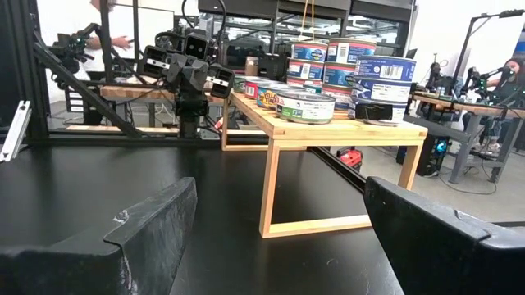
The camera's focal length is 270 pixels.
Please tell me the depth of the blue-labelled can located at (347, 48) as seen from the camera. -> Estimated at 47.7 cm.
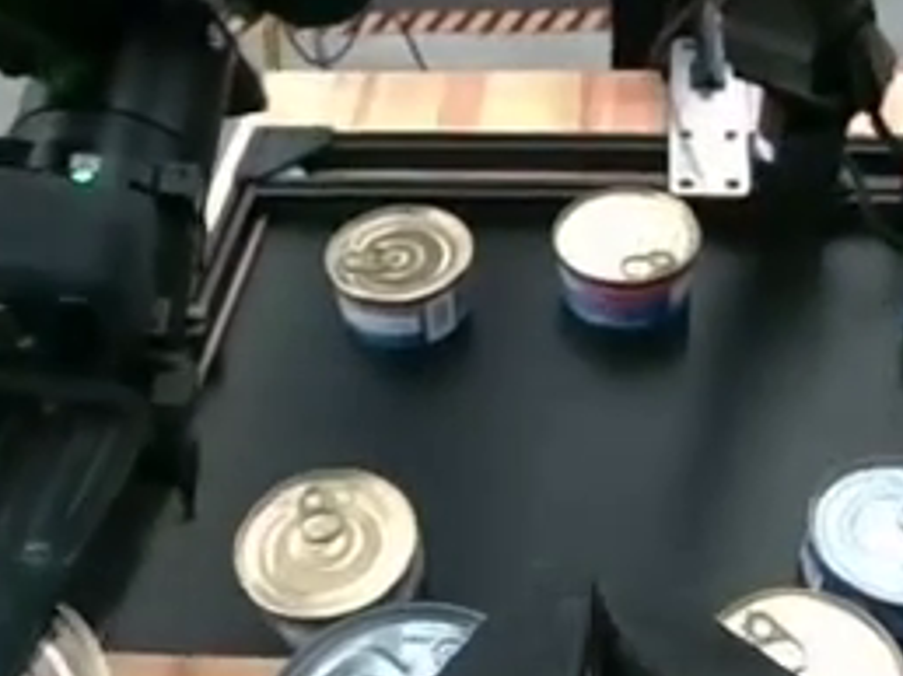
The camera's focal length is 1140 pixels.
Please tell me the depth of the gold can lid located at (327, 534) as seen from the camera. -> Estimated at 54.2 cm.
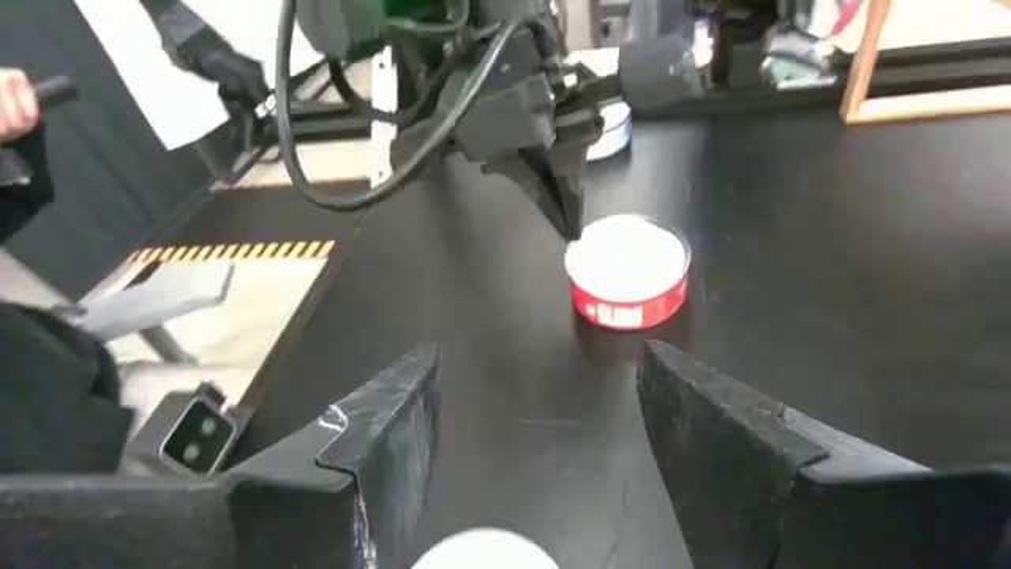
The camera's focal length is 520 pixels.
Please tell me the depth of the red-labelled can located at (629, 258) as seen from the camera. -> Estimated at 35.6 cm.
